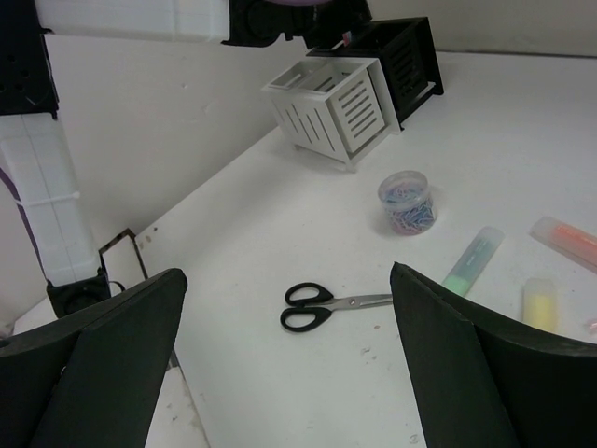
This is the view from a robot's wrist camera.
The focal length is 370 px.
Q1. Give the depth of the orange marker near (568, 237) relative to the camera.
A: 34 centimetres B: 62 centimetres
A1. A: 34 centimetres

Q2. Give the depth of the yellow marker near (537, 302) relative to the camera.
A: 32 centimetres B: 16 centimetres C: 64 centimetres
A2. A: 32 centimetres

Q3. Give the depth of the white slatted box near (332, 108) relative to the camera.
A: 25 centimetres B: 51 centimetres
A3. B: 51 centimetres

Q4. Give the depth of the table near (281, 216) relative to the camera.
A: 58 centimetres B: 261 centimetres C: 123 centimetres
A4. A: 58 centimetres

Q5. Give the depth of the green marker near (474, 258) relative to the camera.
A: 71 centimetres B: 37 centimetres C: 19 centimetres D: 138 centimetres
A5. B: 37 centimetres

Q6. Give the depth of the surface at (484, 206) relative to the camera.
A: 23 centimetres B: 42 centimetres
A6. B: 42 centimetres

